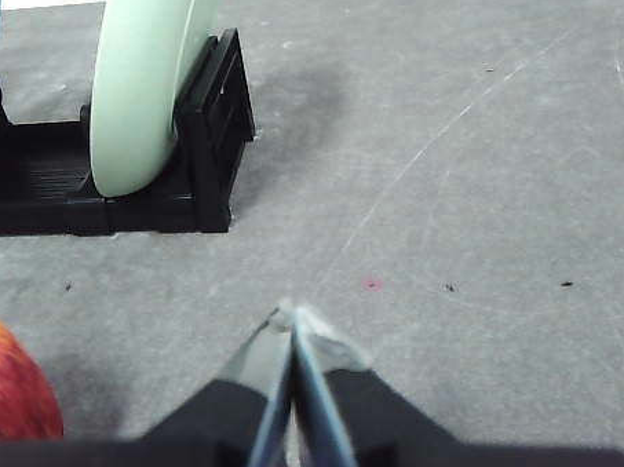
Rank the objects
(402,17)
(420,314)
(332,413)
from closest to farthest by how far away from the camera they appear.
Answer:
1. (332,413)
2. (420,314)
3. (402,17)

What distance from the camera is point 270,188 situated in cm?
38.9

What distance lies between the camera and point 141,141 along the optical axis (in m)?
0.30

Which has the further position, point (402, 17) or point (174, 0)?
point (402, 17)

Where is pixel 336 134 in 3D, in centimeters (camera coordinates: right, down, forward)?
(1.8, -7.0, 43.6)

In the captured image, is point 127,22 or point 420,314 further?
point 420,314

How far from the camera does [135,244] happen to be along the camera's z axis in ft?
1.17

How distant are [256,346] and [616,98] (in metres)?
0.41

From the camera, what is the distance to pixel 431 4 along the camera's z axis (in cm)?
62.8

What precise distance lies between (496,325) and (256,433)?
0.716ft

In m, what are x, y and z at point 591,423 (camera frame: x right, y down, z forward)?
(0.104, 0.071, 0.240)

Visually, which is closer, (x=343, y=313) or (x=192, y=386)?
(x=192, y=386)

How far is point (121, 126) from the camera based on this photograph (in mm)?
279

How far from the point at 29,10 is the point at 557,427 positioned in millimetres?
771

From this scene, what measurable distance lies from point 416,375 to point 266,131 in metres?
0.24

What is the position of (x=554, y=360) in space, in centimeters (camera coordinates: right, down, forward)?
(10.0, 5.2, 26.4)

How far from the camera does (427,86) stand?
1.584ft

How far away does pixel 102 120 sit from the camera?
0.27m

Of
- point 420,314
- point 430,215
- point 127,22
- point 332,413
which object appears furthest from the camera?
point 430,215

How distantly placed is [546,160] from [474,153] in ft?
0.14

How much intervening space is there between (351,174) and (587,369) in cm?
18.4

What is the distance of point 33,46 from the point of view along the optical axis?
0.65m

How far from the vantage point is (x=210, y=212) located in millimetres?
350
